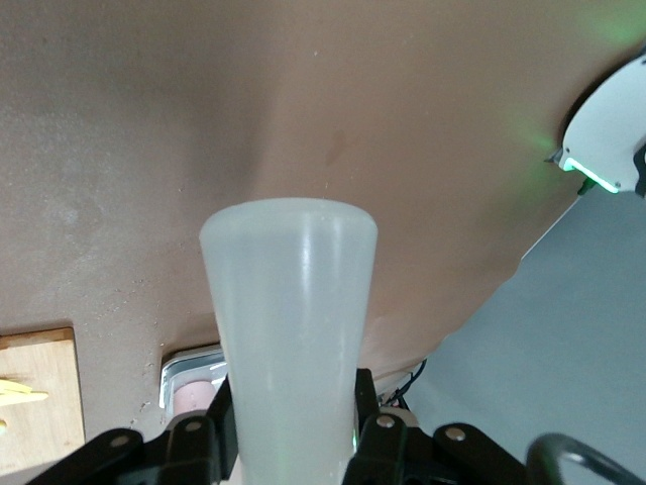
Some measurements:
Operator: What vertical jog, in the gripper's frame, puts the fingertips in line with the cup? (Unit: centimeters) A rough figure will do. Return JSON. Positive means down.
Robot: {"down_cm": -6}
